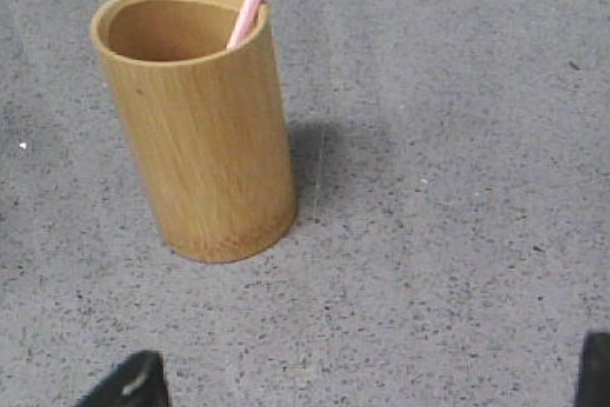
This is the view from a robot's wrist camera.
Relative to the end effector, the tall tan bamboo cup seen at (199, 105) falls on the left.
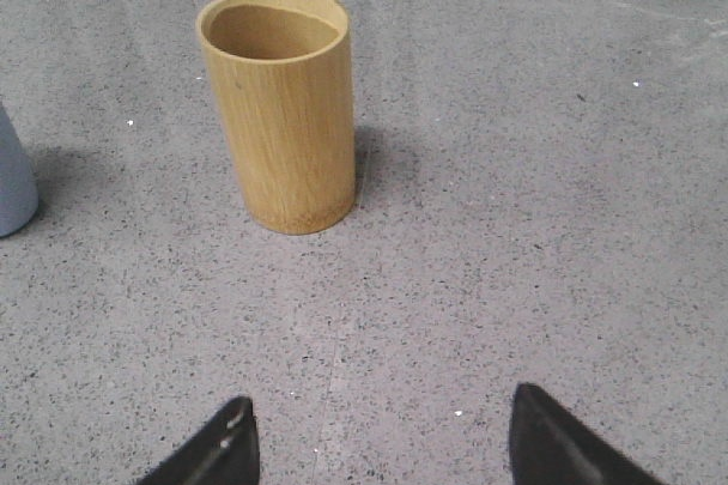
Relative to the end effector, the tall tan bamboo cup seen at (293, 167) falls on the left.
